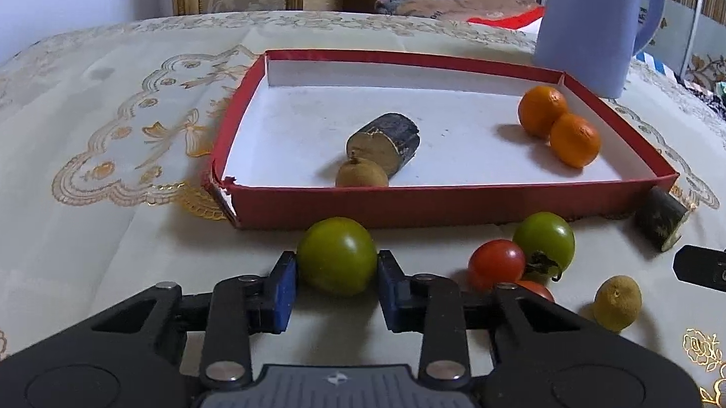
Input: Is the green tomato near [335, 256] narrow enough to fit between gripper fingers that open to 0.073 m?
Options: No | Yes
Output: Yes
Input: Picture-wise, is the red tray near [296, 107] up or down from the green tomato near [335, 256]?
Options: down | up
Output: up
Input: If we moved the tall blue kettle instead of the camera, which way sideways would it need to go to be horizontally centred in the photo?
Options: left | right
Output: left
Input: Moving the tall blue kettle horizontally to reach the red tray near [296, 107]: right or left?
Options: right | left
Output: left
